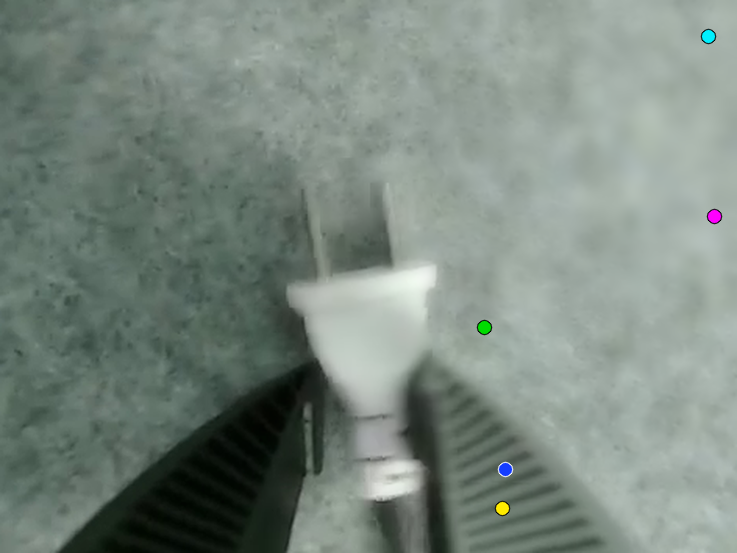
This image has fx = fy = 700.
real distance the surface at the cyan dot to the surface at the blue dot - 88 mm
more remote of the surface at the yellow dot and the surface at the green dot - the surface at the green dot
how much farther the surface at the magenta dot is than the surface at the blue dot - 33 mm
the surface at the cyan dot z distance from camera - 129 mm
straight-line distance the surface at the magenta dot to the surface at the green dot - 48 mm
